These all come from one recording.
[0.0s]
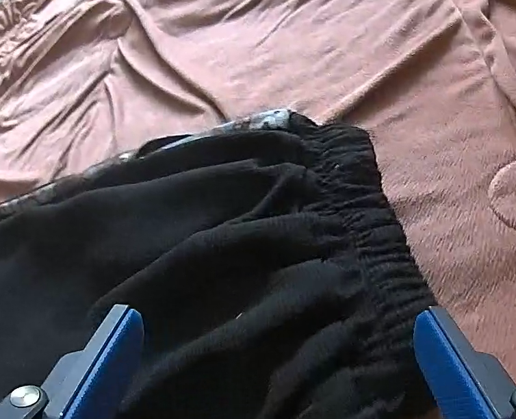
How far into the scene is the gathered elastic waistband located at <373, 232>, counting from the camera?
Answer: approx. 0.18 m
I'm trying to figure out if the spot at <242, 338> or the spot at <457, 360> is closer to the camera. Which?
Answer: the spot at <457, 360>
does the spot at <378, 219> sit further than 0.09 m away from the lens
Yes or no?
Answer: yes
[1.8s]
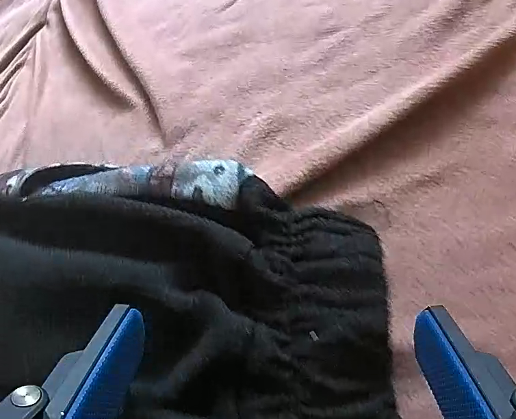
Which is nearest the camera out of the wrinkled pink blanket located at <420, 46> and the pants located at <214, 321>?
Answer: the pants
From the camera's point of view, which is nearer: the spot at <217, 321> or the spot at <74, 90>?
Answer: the spot at <217, 321>
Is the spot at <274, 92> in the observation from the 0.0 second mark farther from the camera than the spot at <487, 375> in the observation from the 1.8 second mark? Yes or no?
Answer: yes
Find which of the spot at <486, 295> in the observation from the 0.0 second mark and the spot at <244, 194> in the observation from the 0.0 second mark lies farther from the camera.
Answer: the spot at <244, 194> in the observation from the 0.0 second mark
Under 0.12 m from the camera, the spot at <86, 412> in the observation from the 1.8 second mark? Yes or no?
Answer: yes
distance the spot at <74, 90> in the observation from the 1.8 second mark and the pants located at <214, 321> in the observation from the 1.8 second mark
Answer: approx. 0.19 m
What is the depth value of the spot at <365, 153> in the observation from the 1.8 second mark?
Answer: approx. 0.16 m
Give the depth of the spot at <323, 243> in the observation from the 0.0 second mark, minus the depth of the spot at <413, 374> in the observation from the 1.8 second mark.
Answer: 0.05 m
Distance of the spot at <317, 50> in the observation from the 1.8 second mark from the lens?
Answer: approx. 0.20 m
